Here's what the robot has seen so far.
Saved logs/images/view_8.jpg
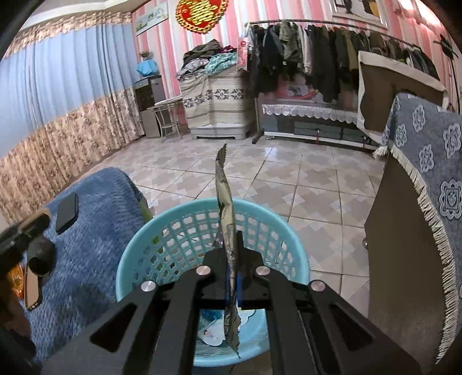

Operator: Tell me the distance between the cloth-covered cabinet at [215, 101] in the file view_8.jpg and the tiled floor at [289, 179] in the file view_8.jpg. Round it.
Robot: 1.2 m
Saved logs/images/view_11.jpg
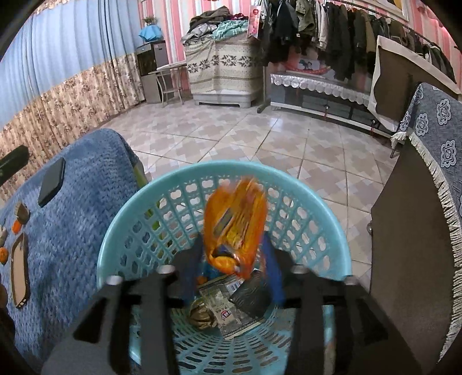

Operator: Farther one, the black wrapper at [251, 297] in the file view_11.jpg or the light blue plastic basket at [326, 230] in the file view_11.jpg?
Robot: The black wrapper
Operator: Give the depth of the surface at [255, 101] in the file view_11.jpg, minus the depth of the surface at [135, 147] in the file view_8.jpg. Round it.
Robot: -0.5 m
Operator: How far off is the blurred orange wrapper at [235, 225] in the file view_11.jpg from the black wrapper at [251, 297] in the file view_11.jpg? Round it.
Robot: 0.2 m
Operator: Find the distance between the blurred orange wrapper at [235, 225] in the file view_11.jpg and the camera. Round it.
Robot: 0.1 m
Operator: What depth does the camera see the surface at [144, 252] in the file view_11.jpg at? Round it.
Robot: 0.2 m
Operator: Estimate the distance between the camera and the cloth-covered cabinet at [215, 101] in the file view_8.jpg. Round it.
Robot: 1.8 m
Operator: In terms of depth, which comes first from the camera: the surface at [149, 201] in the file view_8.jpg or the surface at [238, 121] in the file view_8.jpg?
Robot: The surface at [149, 201] in the file view_8.jpg
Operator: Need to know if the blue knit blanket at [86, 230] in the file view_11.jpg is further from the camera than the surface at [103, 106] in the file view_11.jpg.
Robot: No
